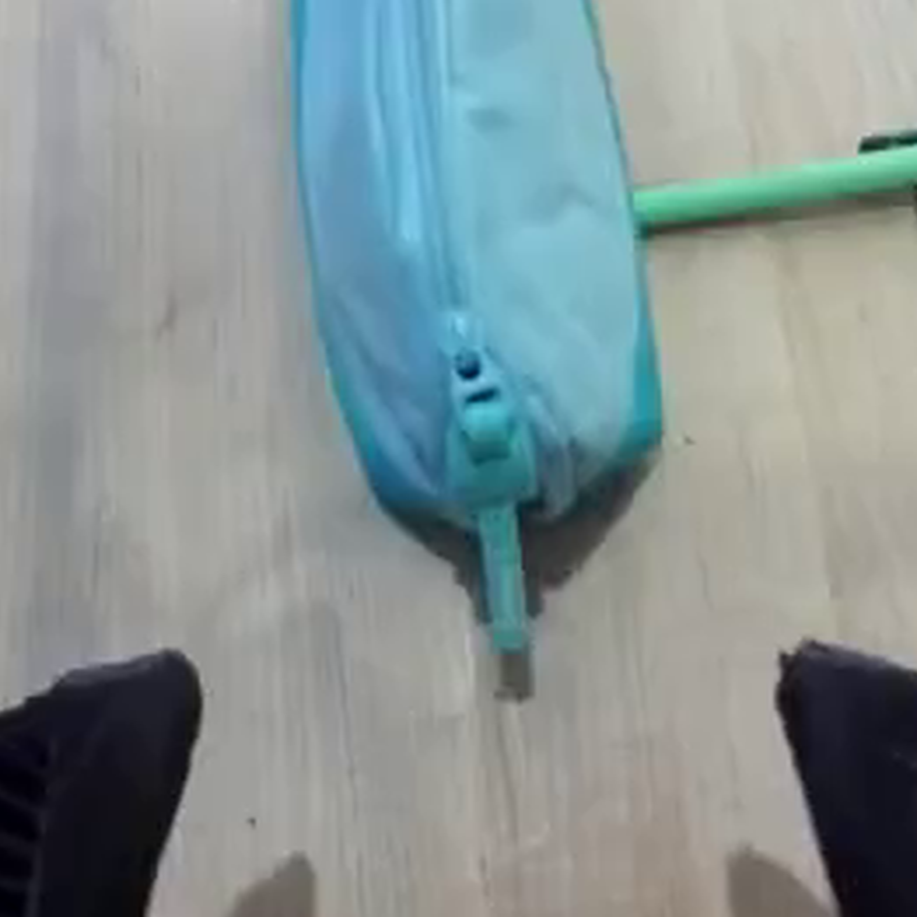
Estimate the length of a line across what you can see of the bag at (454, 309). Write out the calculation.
True size ≈ 7.6 cm
Opposite edges: (319, 331), (641, 280)
Size in the image = √((641 − 319)² + (331 − 280)²) = 326 px
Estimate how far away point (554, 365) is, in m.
0.269
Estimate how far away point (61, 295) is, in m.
0.355
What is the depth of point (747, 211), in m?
0.354
